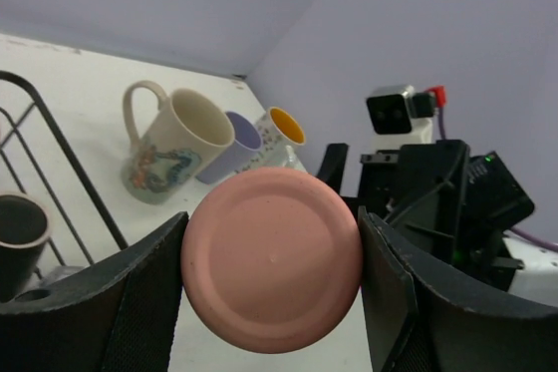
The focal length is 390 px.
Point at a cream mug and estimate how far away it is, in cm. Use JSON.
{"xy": [171, 155], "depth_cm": 45.7}
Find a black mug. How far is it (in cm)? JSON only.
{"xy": [12, 224], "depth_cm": 27.4}
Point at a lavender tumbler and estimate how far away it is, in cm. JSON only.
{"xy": [231, 160], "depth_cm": 57.6}
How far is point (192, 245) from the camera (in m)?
0.12
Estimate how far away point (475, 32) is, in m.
0.77
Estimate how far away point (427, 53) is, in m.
0.82
